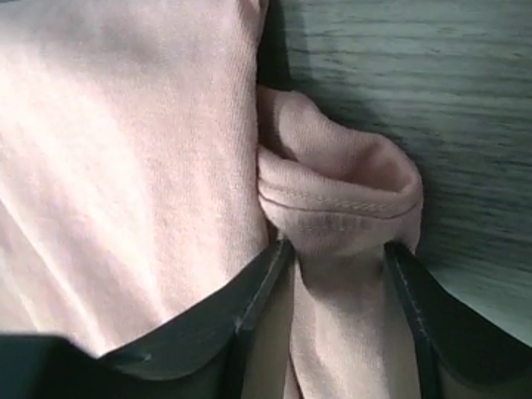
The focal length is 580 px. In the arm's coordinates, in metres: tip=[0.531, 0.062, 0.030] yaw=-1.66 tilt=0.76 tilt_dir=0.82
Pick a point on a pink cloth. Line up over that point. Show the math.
Pink cloth: at (118, 166)
Where the gripper would land: (335, 253)
Gap right in the image ≈ -0.064 m
Gap up in the image ≈ 0.013 m
Image right, in the arm's axes = (cos(yaw), sin(yaw)) = (cos(-1.66), sin(-1.66)) = (-0.089, -0.996)
Image up, in the arm's axes = (-sin(yaw), cos(yaw)) = (0.996, -0.089)
Move = gap right * image right + gap up * image up = -0.064 * (-0.089, -0.996) + 0.013 * (0.996, -0.089) = (0.019, 0.063) m
Target = tip + move = (0.531, 0.062) + (0.019, 0.063) = (0.550, 0.125) m
Length of the move = sqrt(0.019^2 + 0.063^2) = 0.066 m
Lined up already (within 0.02 m)? 0.066 >= 0.02, so no
